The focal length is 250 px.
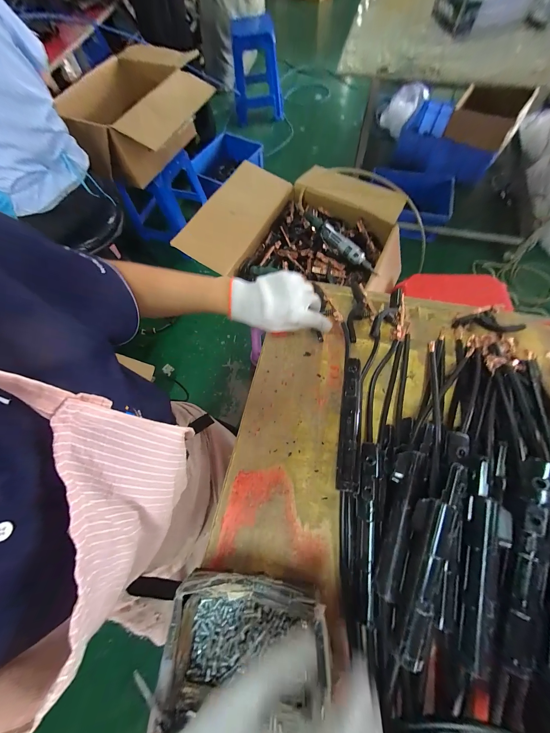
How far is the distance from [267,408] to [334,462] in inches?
5.27

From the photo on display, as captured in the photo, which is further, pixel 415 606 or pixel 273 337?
pixel 273 337

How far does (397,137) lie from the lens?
70.22 inches

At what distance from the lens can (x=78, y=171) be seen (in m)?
0.806

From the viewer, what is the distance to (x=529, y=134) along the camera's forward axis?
1.482m

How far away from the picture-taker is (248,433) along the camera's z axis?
0.399 m

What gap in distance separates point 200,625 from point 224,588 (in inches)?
2.95

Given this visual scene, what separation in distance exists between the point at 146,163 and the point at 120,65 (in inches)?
21.78

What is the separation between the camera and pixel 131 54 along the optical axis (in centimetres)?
114.4

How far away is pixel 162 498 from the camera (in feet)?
0.817

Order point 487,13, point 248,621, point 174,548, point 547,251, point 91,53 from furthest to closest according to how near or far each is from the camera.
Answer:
point 547,251 → point 91,53 → point 487,13 → point 174,548 → point 248,621

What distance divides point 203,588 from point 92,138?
1.481m

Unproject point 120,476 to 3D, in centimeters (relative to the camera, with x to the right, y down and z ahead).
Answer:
(-13.2, 9.5, 21.2)

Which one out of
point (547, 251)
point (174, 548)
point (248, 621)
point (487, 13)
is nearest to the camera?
point (248, 621)

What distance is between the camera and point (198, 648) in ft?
0.966

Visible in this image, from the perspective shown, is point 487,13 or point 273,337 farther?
point 487,13

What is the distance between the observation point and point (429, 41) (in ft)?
2.715

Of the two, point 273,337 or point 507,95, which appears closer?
point 273,337

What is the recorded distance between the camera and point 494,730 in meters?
0.212

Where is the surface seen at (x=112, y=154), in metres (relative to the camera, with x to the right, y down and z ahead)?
(-0.664, -0.869, 1.028)

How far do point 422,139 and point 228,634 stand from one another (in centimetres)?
251.8

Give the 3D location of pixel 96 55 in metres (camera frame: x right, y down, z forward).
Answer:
(-0.819, -1.432, 1.162)

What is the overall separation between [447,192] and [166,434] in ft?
5.695
